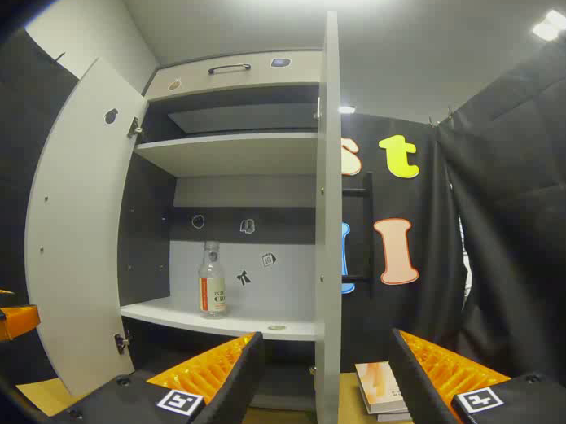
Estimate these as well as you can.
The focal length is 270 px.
For this image, determine the depth of the shelf at 210,321. A rough figure will do. -> ~0.49 meters
Tell me the distance between the camera and the bottle at 212,284. A rough figure will do. -> ~0.51 meters
the depth at pixel 487,169? A rough figure will do. -> ~0.76 meters
Work out how far pixel 257,190 is from the camera's viewpoint. A rough figure will do. -> ~0.74 meters
Let me know whether pixel 201,298 is farther from the camera than 1.3 meters. -> no
distance from camera to pixel 203,150? A rough figure will do. -> ~0.58 meters
